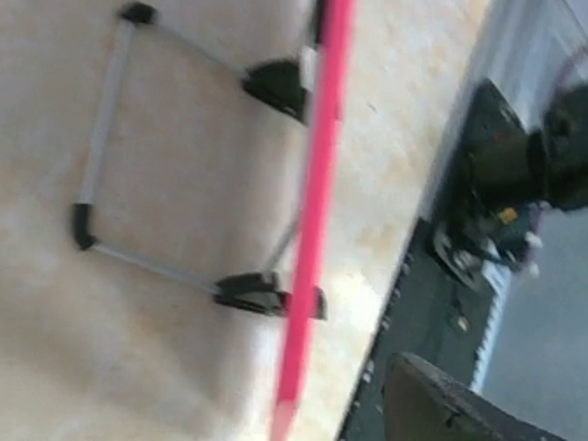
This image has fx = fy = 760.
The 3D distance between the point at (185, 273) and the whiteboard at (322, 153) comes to 25.5 cm.
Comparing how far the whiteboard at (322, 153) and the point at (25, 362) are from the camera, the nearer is the whiteboard at (322, 153).
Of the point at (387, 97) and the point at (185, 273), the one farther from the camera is the point at (387, 97).
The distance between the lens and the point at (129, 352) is 41.1 cm.
